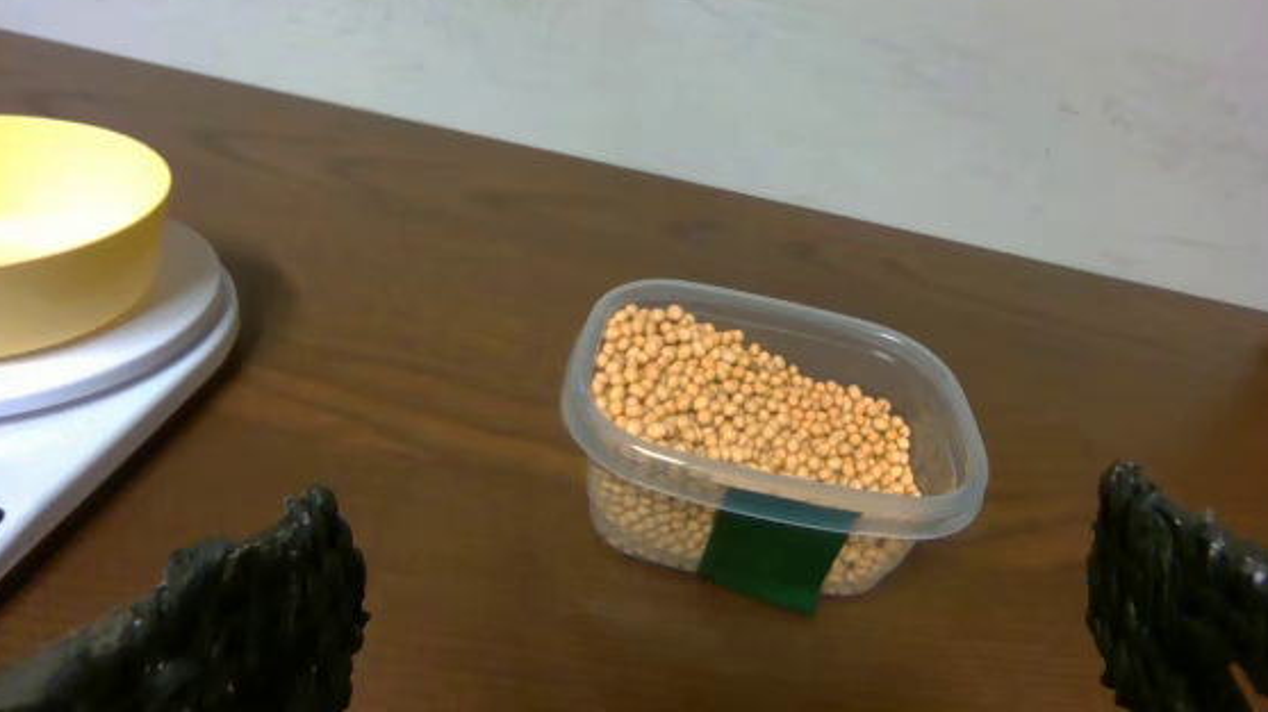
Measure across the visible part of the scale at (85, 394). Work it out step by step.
True size ~ 4.7 cm
Opposite edges: (37, 352), (131, 451)
Size in the image = sqrt((131 - 37)**2 + (451 - 352)**2) = 137 px
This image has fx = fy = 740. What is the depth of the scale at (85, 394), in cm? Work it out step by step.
Distance from the camera = focal length * true size / size in the image = 740 * 4.7 / 137 = 25.4 cm
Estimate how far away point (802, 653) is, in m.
0.270
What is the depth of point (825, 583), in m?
0.285
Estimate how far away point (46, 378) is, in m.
0.255
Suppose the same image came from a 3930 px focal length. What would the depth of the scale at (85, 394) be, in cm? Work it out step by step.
Distance from the camera = focal length * true size / size in the image = 3930 * 4.7 / 137 = 134.8 cm
